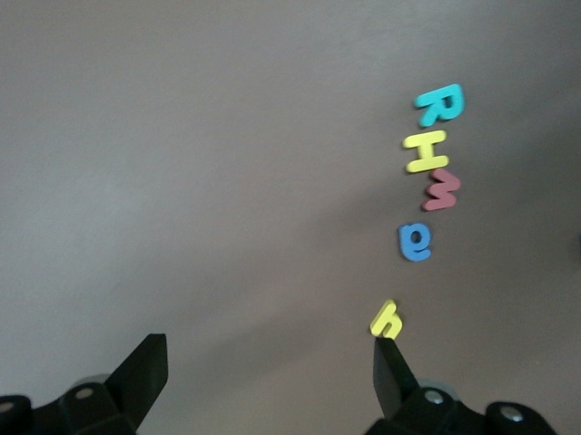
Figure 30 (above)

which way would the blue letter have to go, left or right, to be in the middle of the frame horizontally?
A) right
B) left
B
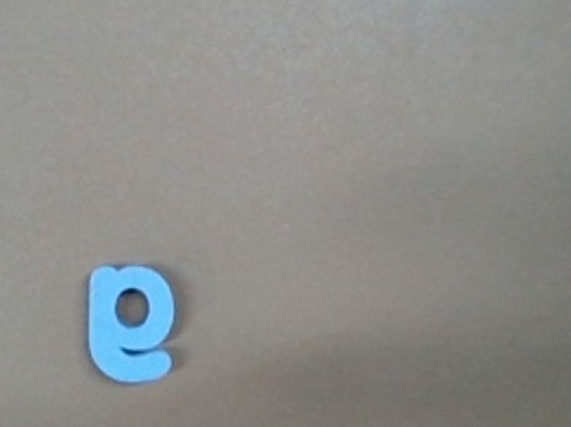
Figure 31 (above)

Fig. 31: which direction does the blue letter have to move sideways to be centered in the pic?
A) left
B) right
B
